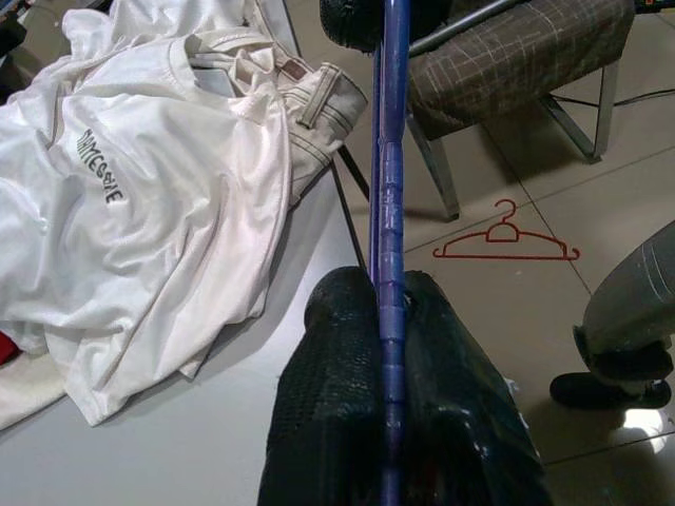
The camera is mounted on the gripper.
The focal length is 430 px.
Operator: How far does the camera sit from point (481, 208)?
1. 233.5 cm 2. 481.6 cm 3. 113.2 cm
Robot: 3. 113.2 cm
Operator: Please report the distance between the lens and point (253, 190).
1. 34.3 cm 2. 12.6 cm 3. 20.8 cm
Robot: 1. 34.3 cm
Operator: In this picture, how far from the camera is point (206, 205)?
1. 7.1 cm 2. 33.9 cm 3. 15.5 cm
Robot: 2. 33.9 cm
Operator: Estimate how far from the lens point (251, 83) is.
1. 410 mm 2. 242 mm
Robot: 1. 410 mm
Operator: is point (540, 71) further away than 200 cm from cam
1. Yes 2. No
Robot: 2. No
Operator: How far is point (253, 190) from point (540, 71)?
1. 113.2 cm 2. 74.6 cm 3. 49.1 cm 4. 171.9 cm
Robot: 2. 74.6 cm
